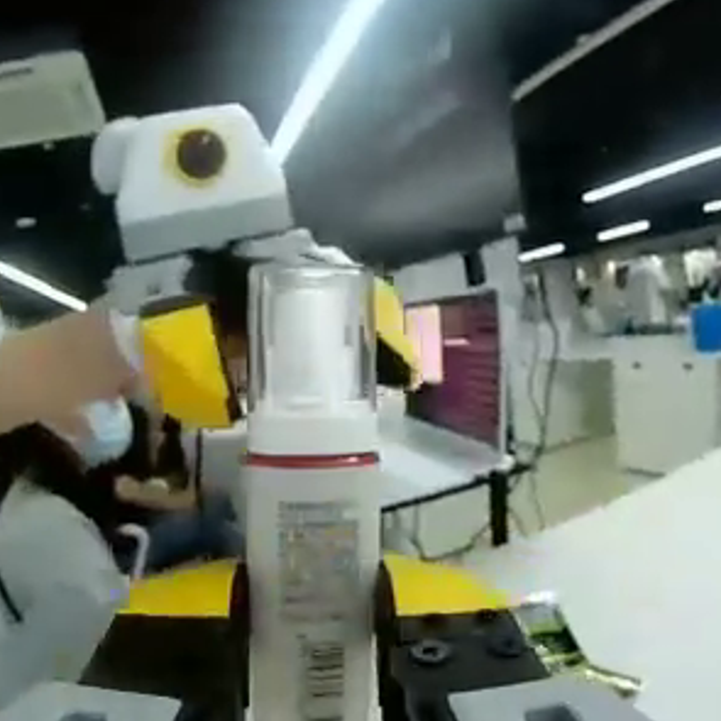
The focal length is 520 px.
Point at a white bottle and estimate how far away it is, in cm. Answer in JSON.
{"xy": [311, 468], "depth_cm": 9.9}
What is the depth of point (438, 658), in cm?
7.0
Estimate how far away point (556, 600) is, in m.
0.51
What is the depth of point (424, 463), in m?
0.75
